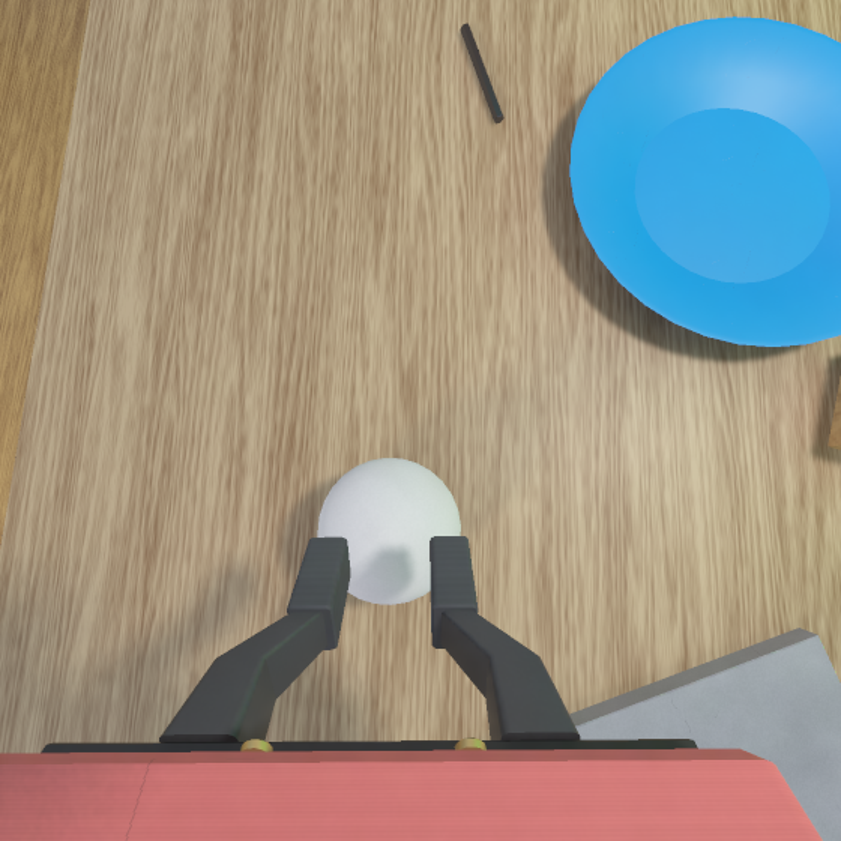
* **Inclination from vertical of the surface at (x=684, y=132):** 90°
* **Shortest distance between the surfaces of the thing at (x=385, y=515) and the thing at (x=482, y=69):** 18.6 centimeters
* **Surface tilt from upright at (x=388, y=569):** 66°
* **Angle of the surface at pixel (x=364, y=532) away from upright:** 77°
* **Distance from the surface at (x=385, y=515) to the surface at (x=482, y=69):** 23.8 centimeters
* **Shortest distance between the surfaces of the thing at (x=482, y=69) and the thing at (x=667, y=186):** 4.0 centimeters
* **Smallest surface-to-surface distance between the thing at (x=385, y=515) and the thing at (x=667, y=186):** 12.1 centimeters
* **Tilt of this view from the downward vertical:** 9°
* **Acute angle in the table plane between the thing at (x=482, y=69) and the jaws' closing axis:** 74°
